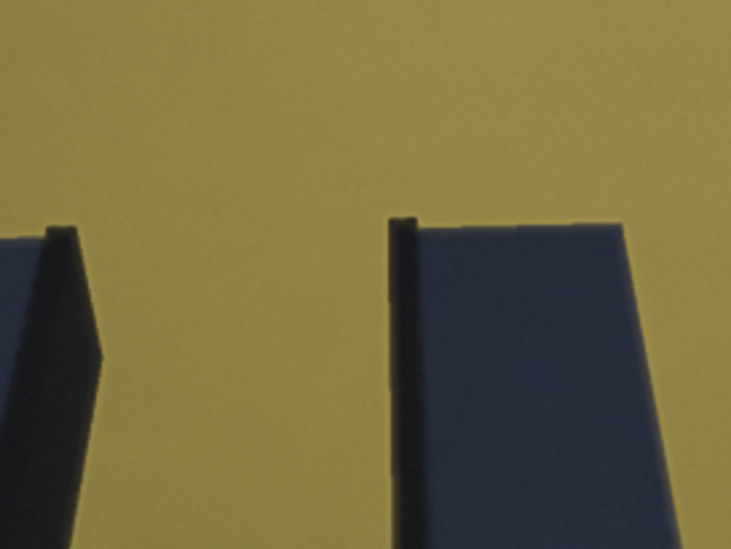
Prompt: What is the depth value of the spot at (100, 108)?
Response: The spot at (100, 108) sits about 32.0 centimetres away.

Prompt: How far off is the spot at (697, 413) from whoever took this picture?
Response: I'd say 39.0 centimetres.

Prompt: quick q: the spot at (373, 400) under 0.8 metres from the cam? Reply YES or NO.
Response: YES

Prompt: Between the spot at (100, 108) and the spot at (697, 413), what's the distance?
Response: About 16.7 centimetres.

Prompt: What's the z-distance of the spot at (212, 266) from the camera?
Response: The depth is 35.0 centimetres.

